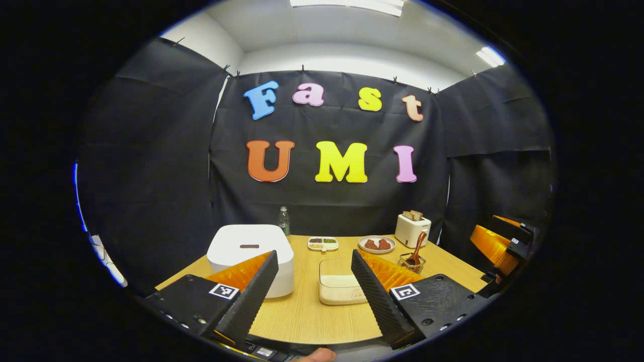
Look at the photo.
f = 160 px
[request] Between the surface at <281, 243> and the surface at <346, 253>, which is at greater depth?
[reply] the surface at <346, 253>
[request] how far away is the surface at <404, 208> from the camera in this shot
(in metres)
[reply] 0.975 meters
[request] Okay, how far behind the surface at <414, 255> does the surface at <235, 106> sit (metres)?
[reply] 0.502 meters
